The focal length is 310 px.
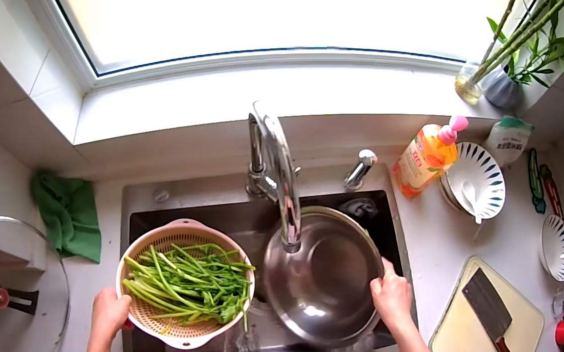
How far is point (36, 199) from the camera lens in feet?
1.868

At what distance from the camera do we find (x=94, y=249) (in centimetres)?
59.7

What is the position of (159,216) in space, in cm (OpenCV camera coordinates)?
(-29.1, 9.4, 68.7)

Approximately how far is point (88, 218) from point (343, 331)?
656mm

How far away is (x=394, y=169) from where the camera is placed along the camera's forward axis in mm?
725

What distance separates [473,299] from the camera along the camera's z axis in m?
0.600

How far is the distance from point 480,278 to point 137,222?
84.8 centimetres

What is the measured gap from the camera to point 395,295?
49.5 cm

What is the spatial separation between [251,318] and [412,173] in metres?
0.544

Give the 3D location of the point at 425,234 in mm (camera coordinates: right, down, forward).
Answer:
(348, 131, 675)

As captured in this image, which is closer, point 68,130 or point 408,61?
point 68,130

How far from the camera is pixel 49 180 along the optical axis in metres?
0.587

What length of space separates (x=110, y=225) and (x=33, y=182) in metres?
0.231

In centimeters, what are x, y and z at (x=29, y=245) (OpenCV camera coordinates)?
(-58.3, 14.7, 52.3)

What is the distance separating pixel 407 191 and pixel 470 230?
0.218m

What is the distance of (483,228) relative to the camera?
66.5cm

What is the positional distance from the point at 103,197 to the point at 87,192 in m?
0.052

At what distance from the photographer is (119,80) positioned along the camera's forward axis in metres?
0.603

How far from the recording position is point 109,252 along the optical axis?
1.960 ft
